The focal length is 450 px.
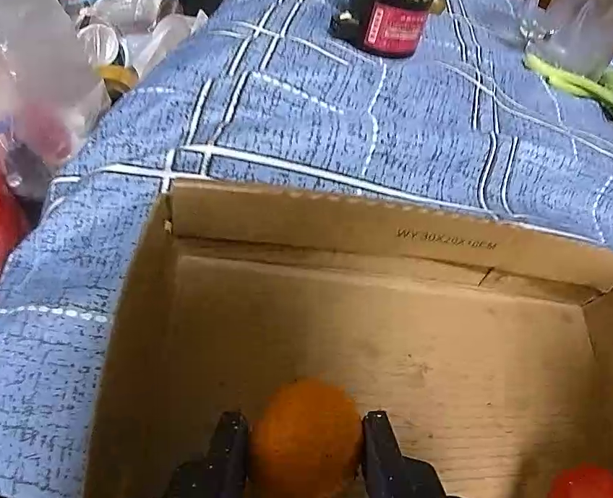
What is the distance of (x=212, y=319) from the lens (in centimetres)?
15.2

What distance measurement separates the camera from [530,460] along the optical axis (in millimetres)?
140

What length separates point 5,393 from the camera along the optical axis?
0.120m

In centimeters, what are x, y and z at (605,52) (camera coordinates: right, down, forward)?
(27.4, -19.4, 31.7)

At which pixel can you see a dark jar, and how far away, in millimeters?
[395,6], 262 millimeters

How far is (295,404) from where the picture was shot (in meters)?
0.105

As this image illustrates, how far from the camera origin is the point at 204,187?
0.138 metres

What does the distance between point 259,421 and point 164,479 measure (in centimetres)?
4.2

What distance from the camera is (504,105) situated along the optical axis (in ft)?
0.907

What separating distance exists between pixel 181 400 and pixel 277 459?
50 mm

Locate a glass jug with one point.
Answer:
(590,3)

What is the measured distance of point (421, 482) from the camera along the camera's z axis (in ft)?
0.266

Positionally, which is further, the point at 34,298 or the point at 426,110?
the point at 426,110

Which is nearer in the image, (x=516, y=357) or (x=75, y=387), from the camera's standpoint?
(x=75, y=387)

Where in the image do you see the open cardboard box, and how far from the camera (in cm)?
(380, 234), 15.9 cm

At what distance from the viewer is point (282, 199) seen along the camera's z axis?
144 mm

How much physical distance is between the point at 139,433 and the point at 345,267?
0.097 metres

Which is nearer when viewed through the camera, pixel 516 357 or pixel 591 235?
pixel 516 357

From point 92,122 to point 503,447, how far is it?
0.587m

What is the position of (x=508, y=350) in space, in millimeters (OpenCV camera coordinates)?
(83, 40, 166)
